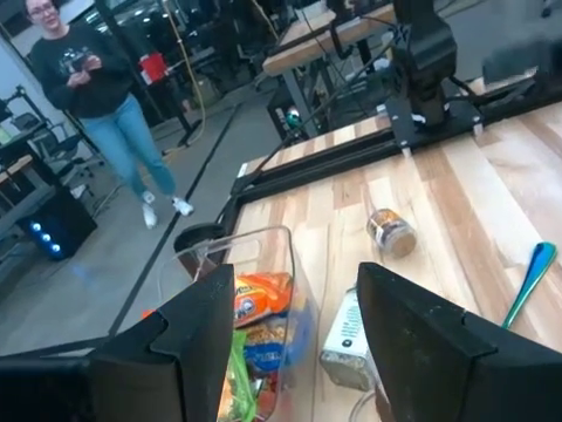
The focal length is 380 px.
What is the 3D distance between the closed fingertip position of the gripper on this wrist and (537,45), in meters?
0.262

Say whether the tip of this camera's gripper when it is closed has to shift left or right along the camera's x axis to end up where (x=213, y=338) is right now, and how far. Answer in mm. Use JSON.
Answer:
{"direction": "left", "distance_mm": 20}

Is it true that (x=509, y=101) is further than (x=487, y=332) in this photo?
Yes

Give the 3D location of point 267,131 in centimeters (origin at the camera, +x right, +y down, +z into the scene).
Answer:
(-13.0, -74.3, 357.9)

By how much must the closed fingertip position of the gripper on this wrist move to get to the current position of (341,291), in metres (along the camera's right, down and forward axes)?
(0.064, 0.074, 0.336)

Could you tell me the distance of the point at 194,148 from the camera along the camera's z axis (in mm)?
4220

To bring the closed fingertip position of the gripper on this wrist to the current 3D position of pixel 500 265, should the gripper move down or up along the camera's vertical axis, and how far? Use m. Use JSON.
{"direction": "down", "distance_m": 0.034}

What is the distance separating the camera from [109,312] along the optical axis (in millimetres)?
2308

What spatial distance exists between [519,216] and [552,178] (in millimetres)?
73

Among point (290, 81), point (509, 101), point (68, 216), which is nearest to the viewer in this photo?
point (509, 101)

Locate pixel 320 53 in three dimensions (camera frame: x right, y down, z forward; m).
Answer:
(0.180, -0.727, 1.761)

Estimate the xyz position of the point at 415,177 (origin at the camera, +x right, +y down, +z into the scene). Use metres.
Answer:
(0.197, -0.049, 0.565)

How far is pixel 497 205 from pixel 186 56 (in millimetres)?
4646

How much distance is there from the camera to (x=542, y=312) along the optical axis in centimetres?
32.9

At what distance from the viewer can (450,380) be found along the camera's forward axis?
6.4 centimetres

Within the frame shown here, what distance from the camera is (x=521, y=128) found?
0.553 meters

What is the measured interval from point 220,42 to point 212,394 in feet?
16.058

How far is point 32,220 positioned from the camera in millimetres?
3153

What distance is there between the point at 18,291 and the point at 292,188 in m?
3.475

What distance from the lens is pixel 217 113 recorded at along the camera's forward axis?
493.3cm

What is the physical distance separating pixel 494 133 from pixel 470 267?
0.275m

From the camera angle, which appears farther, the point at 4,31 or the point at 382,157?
the point at 4,31

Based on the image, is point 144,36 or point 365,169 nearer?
point 365,169

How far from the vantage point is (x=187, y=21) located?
4.344m

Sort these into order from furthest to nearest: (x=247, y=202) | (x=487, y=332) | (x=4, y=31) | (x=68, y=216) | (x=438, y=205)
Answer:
1. (x=4, y=31)
2. (x=68, y=216)
3. (x=247, y=202)
4. (x=438, y=205)
5. (x=487, y=332)

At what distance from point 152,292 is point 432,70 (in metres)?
2.117

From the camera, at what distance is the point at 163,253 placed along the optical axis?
2623 mm
